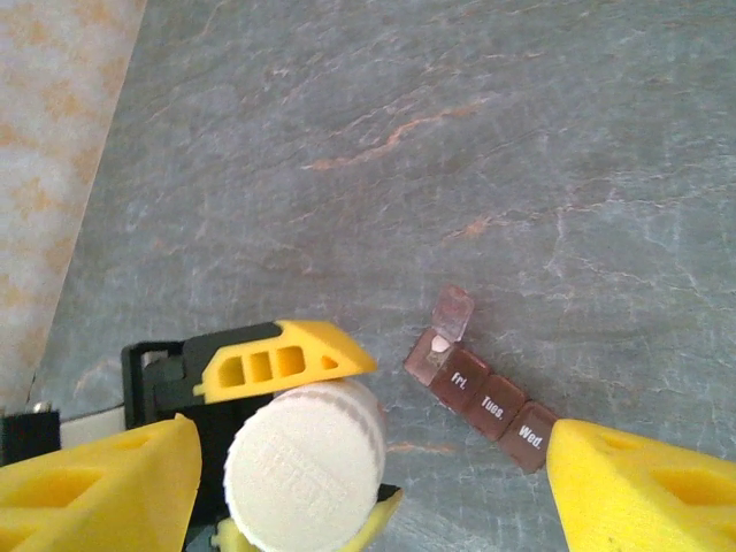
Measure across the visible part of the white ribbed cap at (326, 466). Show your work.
Real size ≈ 4.3 cm
Edges: (225, 466), (383, 466)
Apparent size = 383 − 225 = 158 px
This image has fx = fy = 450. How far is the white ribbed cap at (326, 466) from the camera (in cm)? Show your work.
Depth = focal length × real size / apparent size = 450 × 4.3 / 158 = 12.2 cm
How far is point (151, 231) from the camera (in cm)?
53.5
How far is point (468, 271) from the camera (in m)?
0.343
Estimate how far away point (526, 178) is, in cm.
33.4
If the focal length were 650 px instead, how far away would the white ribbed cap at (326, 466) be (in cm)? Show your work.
Depth = focal length × real size / apparent size = 650 × 4.3 / 158 = 17.7 cm
